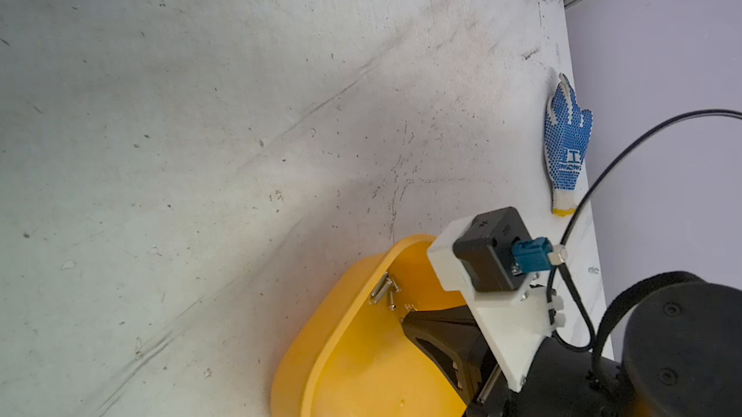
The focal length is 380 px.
> how long the blue dotted glove is? Use cm.
17.9 centimetres
> How far does the camera sit from the blue dotted glove? Use cm.
54.7 centimetres
